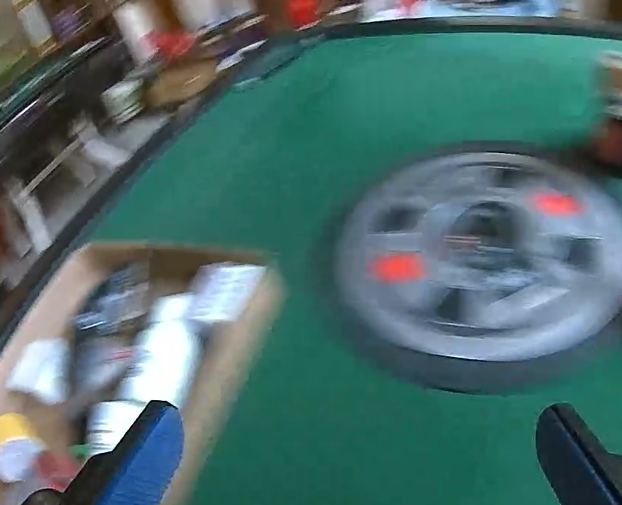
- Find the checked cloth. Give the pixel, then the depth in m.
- can't see any checked cloth
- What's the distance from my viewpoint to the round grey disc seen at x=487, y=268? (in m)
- 0.275 metres
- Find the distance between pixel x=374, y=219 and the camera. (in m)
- 0.340 metres
